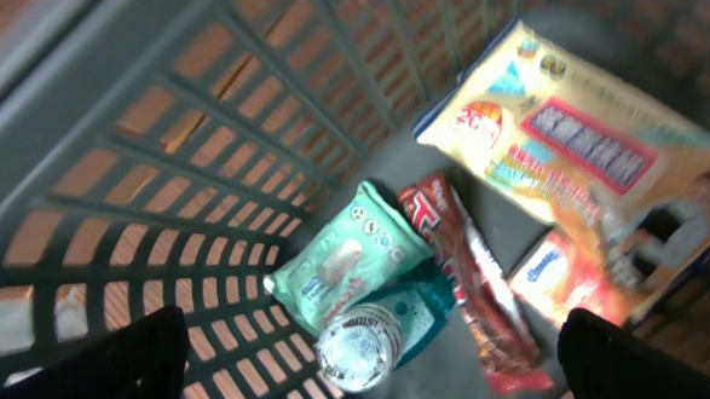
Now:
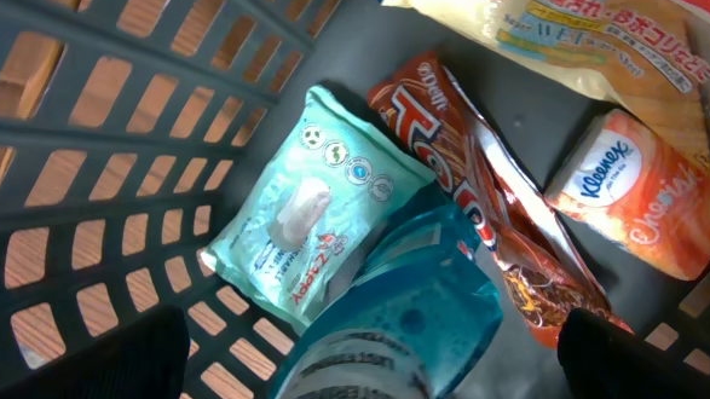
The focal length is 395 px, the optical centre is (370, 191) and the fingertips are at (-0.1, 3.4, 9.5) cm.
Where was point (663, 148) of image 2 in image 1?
[581, 258]
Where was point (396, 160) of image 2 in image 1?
[409, 238]
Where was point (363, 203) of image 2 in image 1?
[383, 262]
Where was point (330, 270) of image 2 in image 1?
[353, 304]
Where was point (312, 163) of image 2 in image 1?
[355, 230]
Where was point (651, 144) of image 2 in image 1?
[574, 254]
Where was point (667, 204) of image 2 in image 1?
[582, 296]
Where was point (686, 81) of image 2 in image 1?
[591, 218]
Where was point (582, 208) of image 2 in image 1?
[527, 290]
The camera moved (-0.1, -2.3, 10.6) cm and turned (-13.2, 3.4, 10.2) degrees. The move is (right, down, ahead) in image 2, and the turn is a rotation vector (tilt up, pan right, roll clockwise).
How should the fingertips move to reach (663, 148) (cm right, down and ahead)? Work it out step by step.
Same point in image 1: (581, 258)
Lens distortion: small
Corrected for the turn = (581, 258) rotated by (13.2, -3.4, -10.2) degrees = (552, 131)
Shift in x = 552 - 663 = -111 px
Pixels from centre = 552 - 370 = 182 px
Depth = (focal length * move right - pixels from centre * move ahead) / shift = (395 * (-0.1) - 182 * 10.6) / (-111) = (-39.5 - 1929.2) / (-111) = -1968.7 / (-111) = 17.7 cm
Right of the camera ≈ 13.3 cm
Down from the camera ≈ -2.0 cm
Offset = (right, down, depth) - fingertips = (13.3, -2.0, 17.7) - (-0.1, 3.4, 9.5) = (13.4, -5.4, 8.2) cm
Between the fingers? no
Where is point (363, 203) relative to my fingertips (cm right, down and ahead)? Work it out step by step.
Same point in image 1: (383, 262)
Lens distortion: small
Corrected for the turn = (383, 262) rotated by (13.2, -3.4, -10.2) degrees = (364, 169)
Shift in y = 169 - 203 = -34 px
Pixels from centre = 169 - 191 = -22 px
Depth = (focal length * move down - pixels from centre * move ahead) / shift = (395 * (-2.3) - (-22) * 10.6) / (-34) = (-908.5 - (-233.2)) / (-34) = -675.3 / (-34) = 19.9 cm
Right of the camera = (x - centre x) * depth / focal length = (363 - 370) * 19.9 / 395 = -0.4 cm
Down from the camera = (y - centre y) * depth / focal length = (203 - 191) * 19.9 / 395 = 0.6 cm
Offset = (right, down, depth) - fingertips = (-0.4, 0.6, 19.9) - (-0.1, 3.4, 9.5) = (-0.3, -2.8, 10.4) cm
Between the fingers? no
